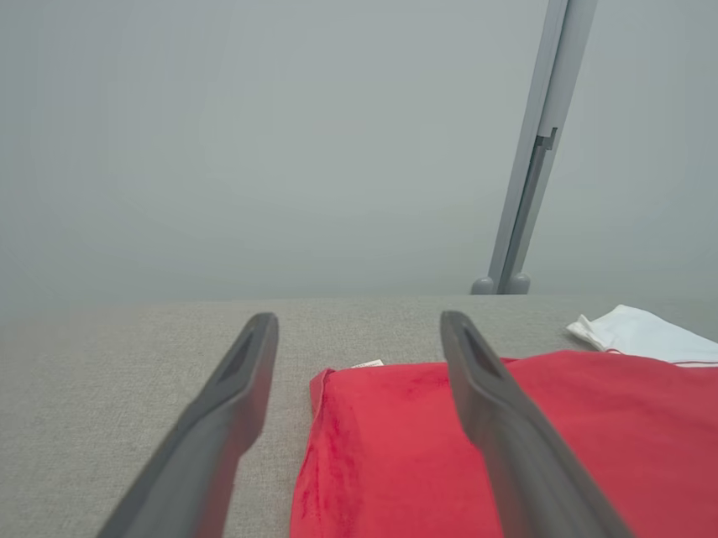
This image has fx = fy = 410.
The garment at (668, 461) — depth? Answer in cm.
24.2
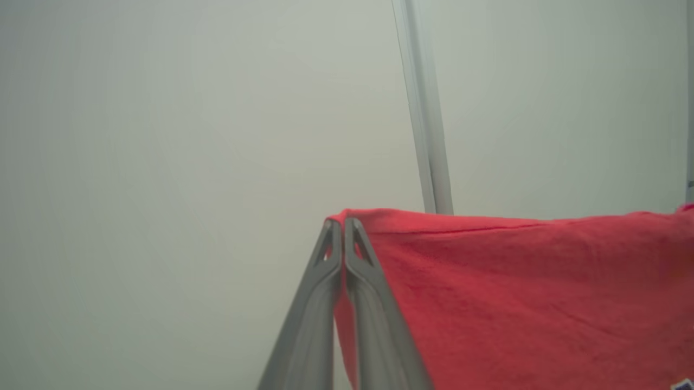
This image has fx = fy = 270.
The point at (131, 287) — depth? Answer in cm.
41.6
